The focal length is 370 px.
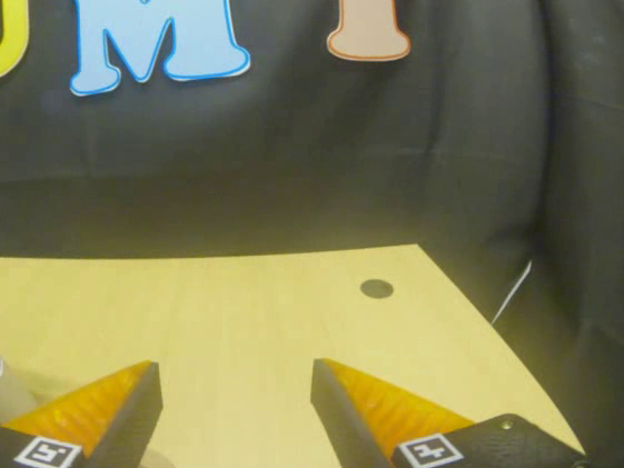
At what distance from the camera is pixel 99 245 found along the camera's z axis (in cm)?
63.8

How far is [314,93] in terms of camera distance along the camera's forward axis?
1.828 feet

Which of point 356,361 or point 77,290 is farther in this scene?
point 77,290

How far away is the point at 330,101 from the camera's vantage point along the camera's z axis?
567 millimetres

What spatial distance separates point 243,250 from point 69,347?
390 millimetres

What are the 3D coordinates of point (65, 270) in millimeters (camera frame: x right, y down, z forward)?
(-419, 80, 504)

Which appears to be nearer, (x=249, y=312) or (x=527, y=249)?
(x=249, y=312)

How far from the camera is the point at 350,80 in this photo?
554 millimetres

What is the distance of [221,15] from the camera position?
469 millimetres

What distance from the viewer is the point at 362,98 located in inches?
22.50

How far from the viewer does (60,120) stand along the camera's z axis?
0.521 m

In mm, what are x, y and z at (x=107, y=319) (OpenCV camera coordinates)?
(-267, 136, 407)

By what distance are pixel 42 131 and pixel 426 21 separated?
772 millimetres

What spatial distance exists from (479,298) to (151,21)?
93.7 centimetres

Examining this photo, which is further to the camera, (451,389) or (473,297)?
(473,297)

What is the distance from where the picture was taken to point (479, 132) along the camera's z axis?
0.600m

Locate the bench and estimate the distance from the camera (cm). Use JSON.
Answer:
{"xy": [240, 327], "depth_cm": 43.3}

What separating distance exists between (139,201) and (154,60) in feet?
0.986
